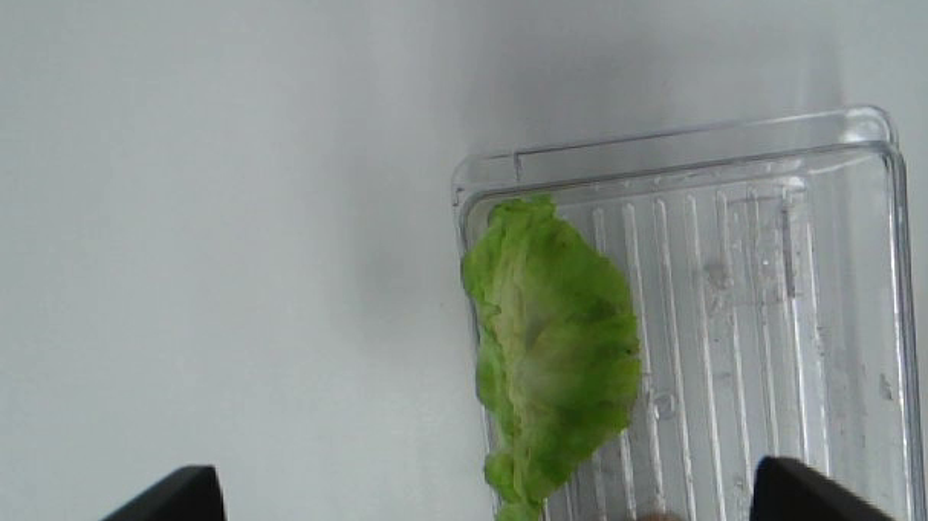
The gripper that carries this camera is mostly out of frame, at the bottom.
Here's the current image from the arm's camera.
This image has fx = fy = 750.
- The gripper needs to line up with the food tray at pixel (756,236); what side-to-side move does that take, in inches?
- 4.0 in to the right to line up with the food tray at pixel (756,236).
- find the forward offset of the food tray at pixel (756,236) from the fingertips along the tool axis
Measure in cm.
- The food tray at pixel (756,236): 16.7 cm.
